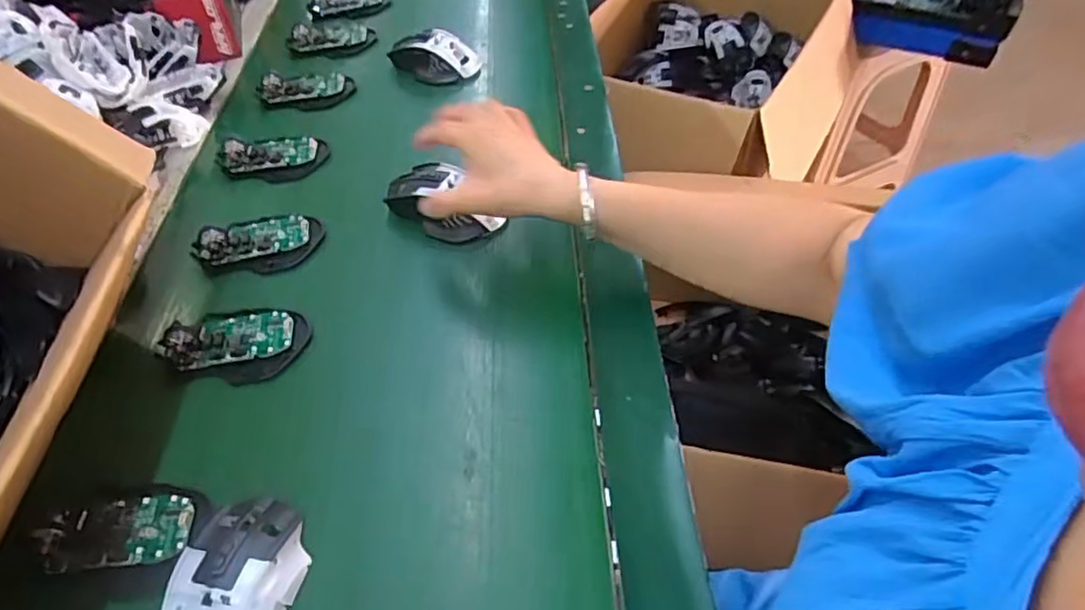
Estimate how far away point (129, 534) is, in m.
0.399
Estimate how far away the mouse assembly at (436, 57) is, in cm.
76.5
